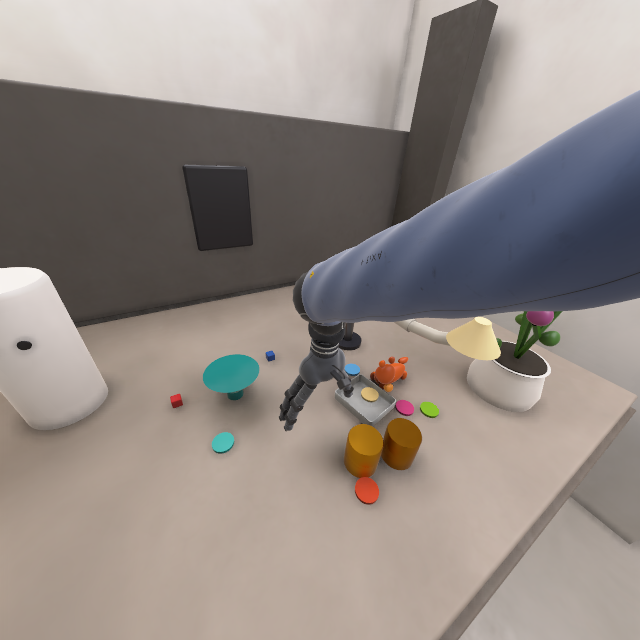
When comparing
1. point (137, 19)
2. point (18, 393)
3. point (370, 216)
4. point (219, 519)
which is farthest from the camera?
point (370, 216)

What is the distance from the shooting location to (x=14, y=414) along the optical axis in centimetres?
68.6

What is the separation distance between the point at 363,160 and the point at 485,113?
57.0cm

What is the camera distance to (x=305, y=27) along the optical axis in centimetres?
118.3

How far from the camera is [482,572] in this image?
0.474 m

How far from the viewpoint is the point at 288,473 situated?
0.600 m

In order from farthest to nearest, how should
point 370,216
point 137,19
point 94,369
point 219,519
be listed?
1. point 370,216
2. point 137,19
3. point 94,369
4. point 219,519

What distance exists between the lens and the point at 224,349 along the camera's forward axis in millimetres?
950

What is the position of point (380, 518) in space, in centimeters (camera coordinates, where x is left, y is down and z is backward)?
(-12.2, 40.2, -53.6)

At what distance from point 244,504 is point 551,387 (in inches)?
39.26

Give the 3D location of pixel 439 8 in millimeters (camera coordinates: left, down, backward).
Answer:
(-572, -1491, -1268)

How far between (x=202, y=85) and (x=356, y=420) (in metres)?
1.434

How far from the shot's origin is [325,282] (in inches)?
12.23

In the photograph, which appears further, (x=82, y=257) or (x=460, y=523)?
(x=82, y=257)

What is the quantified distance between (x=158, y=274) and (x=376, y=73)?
1541mm

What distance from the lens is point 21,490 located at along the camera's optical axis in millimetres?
542

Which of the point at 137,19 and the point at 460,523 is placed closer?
the point at 460,523

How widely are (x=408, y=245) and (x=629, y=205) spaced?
11.1 cm

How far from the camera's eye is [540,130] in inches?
41.80

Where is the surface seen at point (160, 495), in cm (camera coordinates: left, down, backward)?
(33.0, 36.3, -54.8)

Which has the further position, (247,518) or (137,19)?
(137,19)

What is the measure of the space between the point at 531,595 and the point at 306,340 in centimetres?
125.7

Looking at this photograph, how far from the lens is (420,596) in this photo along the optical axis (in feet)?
1.456
